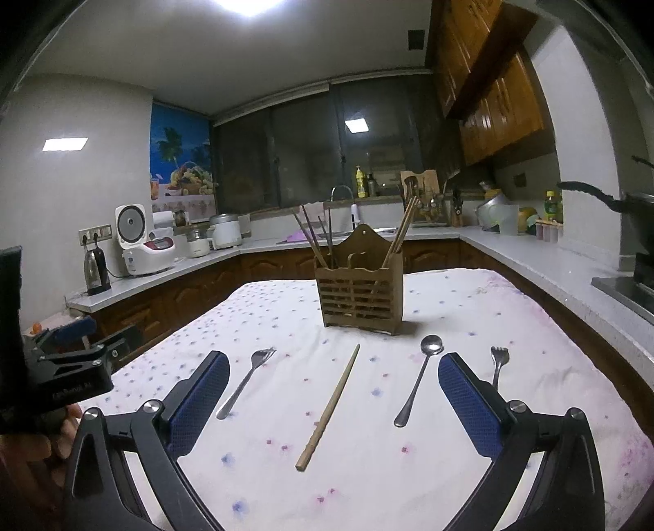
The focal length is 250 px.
The chopstick at (329, 407) appears at a camera distance of 266 mm.
The depth of pixel (155, 276) is 1070 mm.
Pixel (461, 244) sits 1264 mm from the camera.
Depth-wise, of pixel (443, 174) and pixel (374, 300), the nearer is pixel (374, 300).
The depth of pixel (437, 177) is 1818 mm.
Between pixel (254, 373) and pixel (362, 145), the one that lies farther from the camera is pixel (362, 145).
